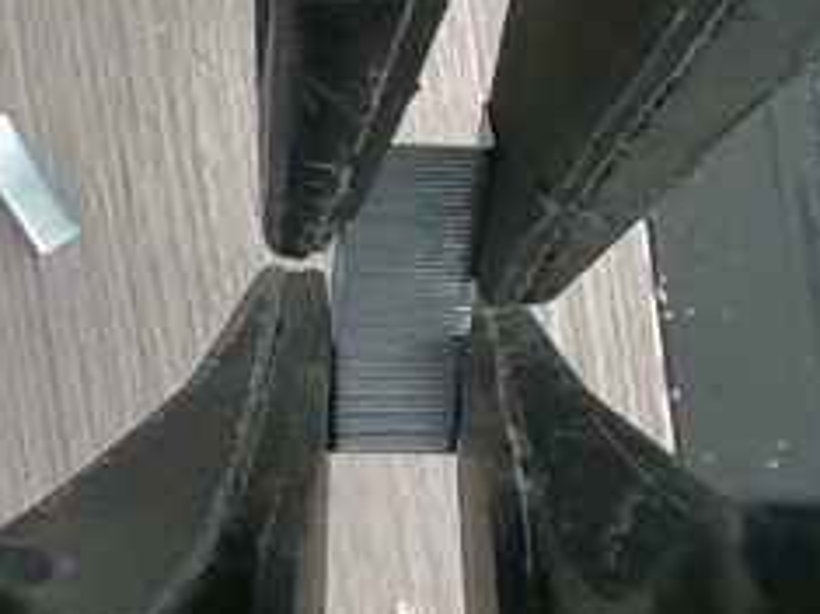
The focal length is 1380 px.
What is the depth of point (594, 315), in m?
0.38
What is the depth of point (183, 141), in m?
0.35
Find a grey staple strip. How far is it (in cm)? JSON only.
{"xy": [403, 252], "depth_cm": 11.9}
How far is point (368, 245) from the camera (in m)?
0.12
